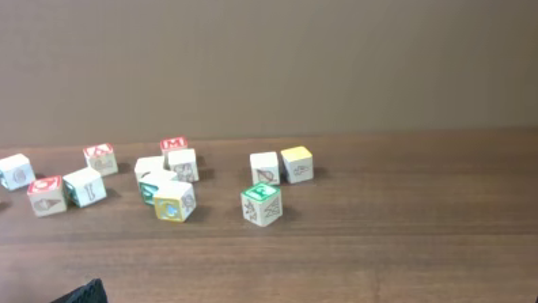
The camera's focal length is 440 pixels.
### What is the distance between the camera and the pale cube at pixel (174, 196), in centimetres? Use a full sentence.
The distance from the camera to the pale cube at pixel (174, 196) is 44.2 centimetres.

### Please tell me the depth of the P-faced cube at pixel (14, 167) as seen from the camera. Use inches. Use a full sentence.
The z-distance from the camera to the P-faced cube at pixel (14, 167) is 20.1 inches.

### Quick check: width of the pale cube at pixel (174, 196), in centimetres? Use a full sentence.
The span of the pale cube at pixel (174, 196) from edge to edge is 4.0 centimetres.

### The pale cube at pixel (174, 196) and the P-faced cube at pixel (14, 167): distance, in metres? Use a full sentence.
The real-world distance between the pale cube at pixel (174, 196) and the P-faced cube at pixel (14, 167) is approximately 0.225 metres.

